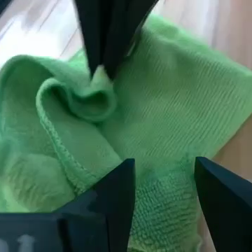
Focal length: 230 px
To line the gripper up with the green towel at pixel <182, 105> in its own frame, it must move 2 cm up.
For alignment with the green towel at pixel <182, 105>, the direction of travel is right.
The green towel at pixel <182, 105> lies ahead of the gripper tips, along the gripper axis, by 4 cm.
